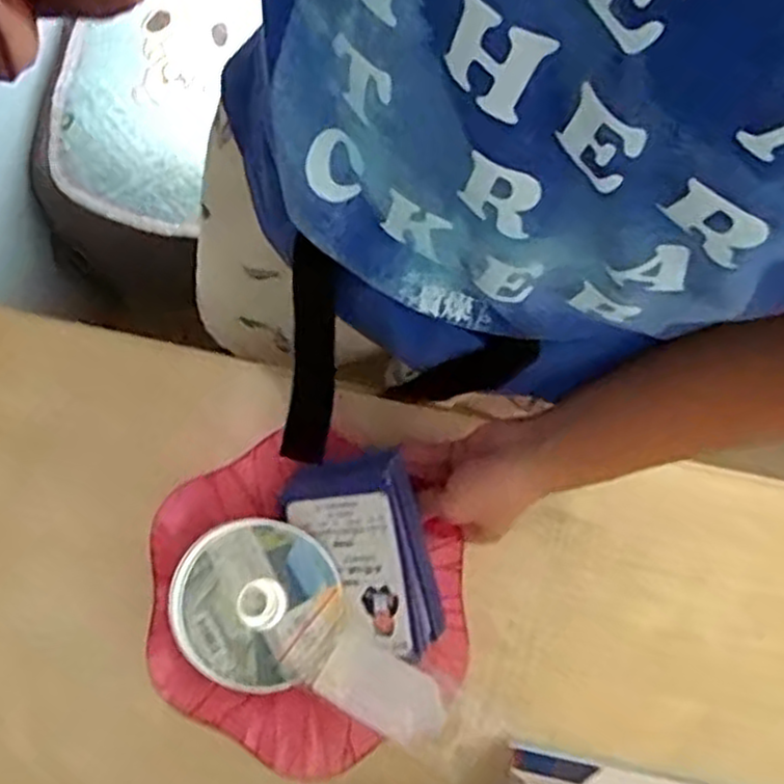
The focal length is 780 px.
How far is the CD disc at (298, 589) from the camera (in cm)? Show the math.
Endpoints: (253, 517), (253, 694)
Real size ≈ 12.7 cm
Apparent size = 694 - 517 = 177 px
Depth = focal length × real size / apparent size = 780 × 12.7 / 177 = 56.0 cm
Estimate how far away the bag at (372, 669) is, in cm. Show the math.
Endpoints: (312, 617), (436, 734)
Real size ≈ 12.0 cm
Apparent size = √((436 - 312)² + (734 - 617)²) = 170 px
Depth = focal length × real size / apparent size = 780 × 12.0 / 170 = 55.1 cm
